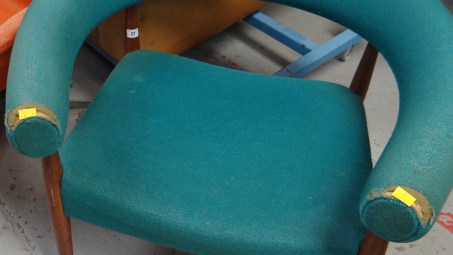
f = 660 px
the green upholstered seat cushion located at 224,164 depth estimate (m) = 1.094
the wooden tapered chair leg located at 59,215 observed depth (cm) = 112.1
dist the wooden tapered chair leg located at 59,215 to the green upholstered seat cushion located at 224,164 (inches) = 11.6
